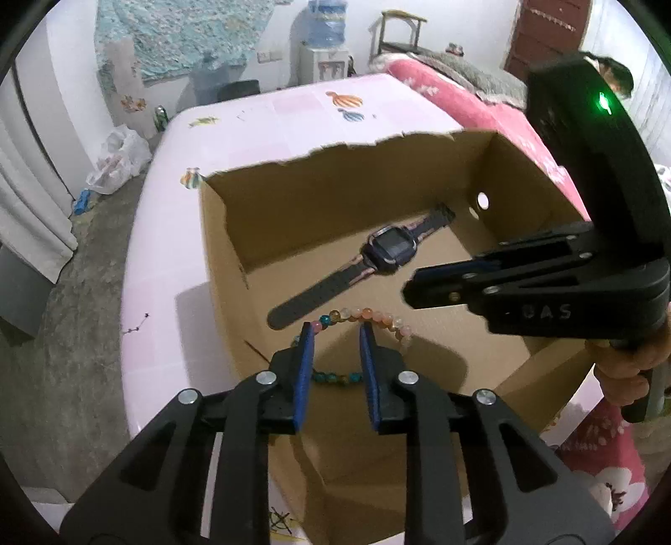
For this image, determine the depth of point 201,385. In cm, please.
Close to 18 centimetres.
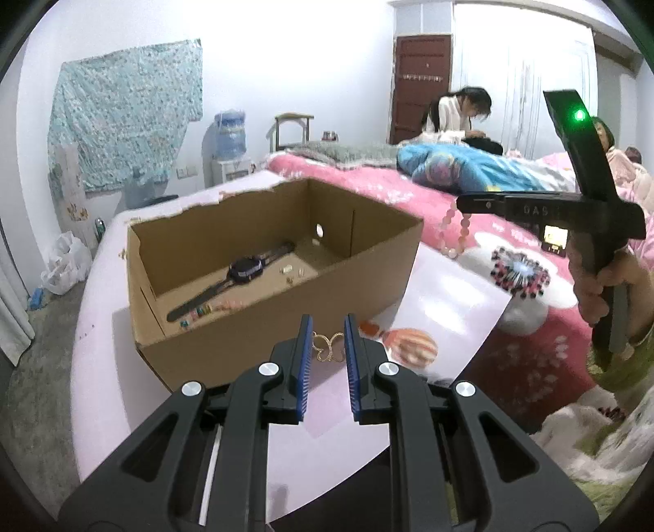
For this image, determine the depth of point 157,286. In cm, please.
Close to 30 centimetres.
